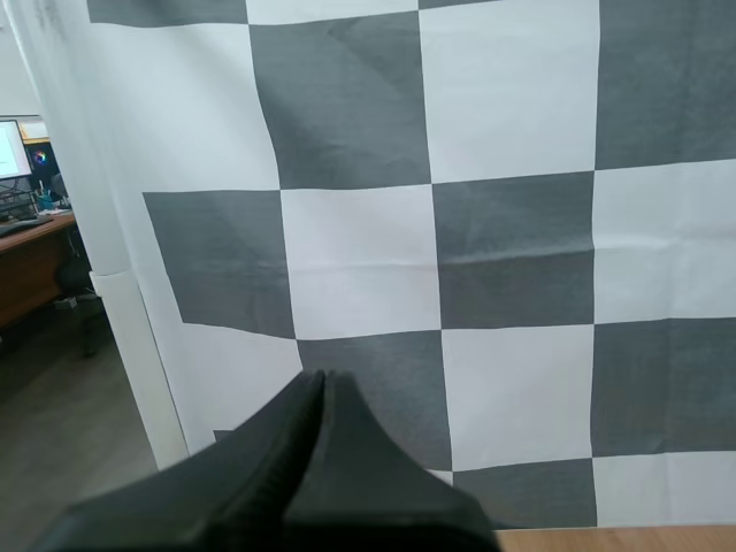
- If I'm looking through this camera, how far away is the spot at [639, 274]?
- About 0.446 m
- What is the depth value of the spot at [677, 190]?
- About 0.420 m
- Who's farther from the camera here, the spot at [186, 336] or the spot at [230, 107]?
- The spot at [186, 336]
- i need the depth for the spot at [561, 516]
- About 0.498 m
- Find the distance between the spot at [467, 483] and the spot at [677, 190].
- About 0.376 m
- From where this photo was taken, how far away is the spot at [467, 483]?
- About 0.504 m
